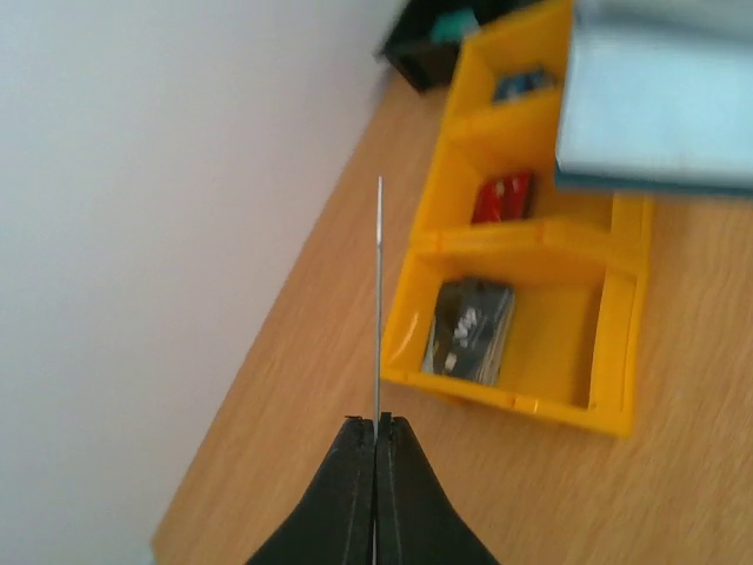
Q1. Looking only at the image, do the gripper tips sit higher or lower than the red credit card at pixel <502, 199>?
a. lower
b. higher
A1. a. lower

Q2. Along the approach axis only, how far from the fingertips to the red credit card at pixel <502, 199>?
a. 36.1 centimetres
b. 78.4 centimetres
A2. a. 36.1 centimetres

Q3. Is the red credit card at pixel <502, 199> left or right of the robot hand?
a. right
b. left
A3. a. right

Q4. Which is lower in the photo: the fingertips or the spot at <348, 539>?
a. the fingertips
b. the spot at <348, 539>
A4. b. the spot at <348, 539>

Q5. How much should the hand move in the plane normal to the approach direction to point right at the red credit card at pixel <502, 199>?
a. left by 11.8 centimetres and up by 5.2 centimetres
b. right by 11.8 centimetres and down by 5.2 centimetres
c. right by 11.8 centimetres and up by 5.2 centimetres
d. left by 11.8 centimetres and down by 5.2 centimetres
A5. b. right by 11.8 centimetres and down by 5.2 centimetres

